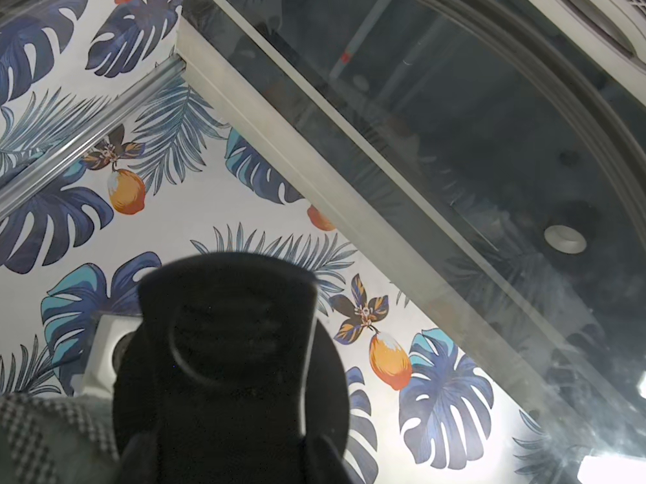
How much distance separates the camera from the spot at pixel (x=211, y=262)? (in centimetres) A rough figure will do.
~9 cm
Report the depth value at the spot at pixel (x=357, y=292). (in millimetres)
~868 mm
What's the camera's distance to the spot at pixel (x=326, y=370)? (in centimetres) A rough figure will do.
~10 cm
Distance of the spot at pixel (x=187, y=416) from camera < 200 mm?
yes
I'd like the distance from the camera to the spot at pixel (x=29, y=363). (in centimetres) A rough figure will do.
~63 cm
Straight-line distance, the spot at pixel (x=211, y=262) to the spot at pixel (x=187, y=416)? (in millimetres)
~28 mm
